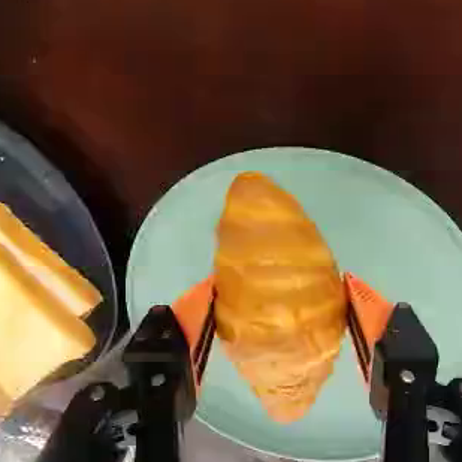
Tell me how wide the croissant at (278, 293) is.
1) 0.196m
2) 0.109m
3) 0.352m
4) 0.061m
4) 0.061m
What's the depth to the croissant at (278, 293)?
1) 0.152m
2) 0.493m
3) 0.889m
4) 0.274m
1) 0.152m
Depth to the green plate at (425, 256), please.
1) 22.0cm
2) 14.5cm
1) 22.0cm
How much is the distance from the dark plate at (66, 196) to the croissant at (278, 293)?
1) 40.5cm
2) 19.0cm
2) 19.0cm
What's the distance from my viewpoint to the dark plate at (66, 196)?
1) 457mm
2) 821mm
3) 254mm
3) 254mm
